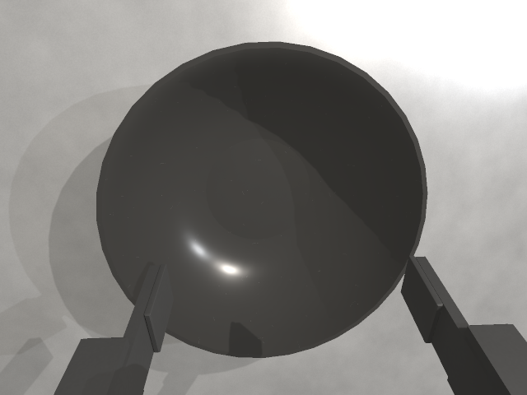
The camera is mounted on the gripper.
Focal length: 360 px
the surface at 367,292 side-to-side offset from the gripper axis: 64 mm right
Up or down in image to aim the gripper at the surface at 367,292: down
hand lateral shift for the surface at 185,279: 65 mm left
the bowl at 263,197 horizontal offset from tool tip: 7 mm left
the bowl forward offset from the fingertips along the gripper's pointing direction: 128 mm
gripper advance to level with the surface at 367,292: 71 mm
